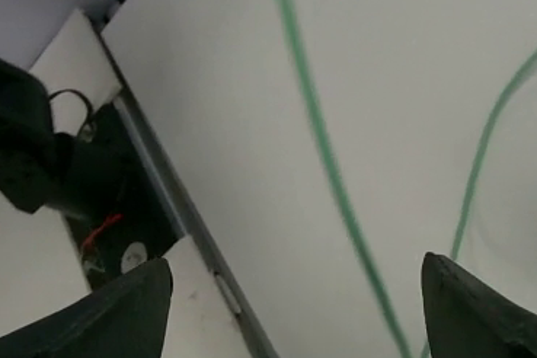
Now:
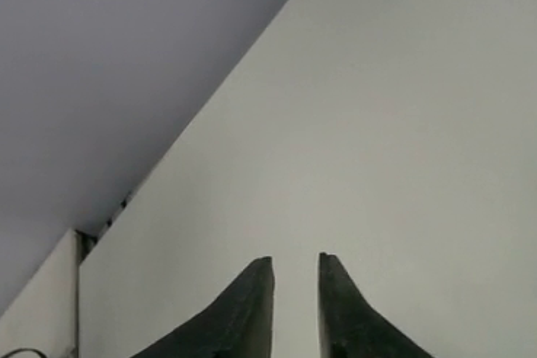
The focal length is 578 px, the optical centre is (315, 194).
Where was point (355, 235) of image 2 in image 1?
out of view
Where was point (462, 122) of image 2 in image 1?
out of view
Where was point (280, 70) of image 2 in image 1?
out of view
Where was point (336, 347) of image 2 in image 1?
on the gripper
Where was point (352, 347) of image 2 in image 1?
on the gripper
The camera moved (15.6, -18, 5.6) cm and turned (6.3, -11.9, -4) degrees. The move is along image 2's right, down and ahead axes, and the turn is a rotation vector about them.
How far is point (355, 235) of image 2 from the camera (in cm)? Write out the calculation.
Match in image 1: out of view, so can't triangulate
Depth by eye ≈ 31.9 cm
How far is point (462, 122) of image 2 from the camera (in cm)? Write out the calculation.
Match in image 1: out of view, so can't triangulate
Depth by eye ≈ 29.8 cm
